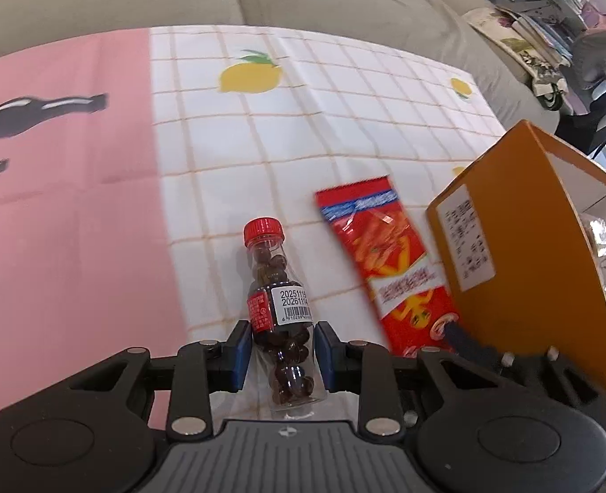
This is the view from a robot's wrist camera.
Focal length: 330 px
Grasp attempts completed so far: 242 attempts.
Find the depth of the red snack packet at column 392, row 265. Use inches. 8.0 inches.
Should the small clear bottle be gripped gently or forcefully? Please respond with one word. Gently
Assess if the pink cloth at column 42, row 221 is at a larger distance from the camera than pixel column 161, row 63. No.
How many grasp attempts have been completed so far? A total of 242 grasp attempts have been completed so far.
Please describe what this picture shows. A black two-fingered gripper is positioned around a small clear bottle with a red cap and dark round contents, with a red packet and an orange-brown cardboard box nearby on a pink and white cloth decorated with a grid and lemons.
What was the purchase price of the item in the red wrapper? The purchase price cannot be determined from the photo.
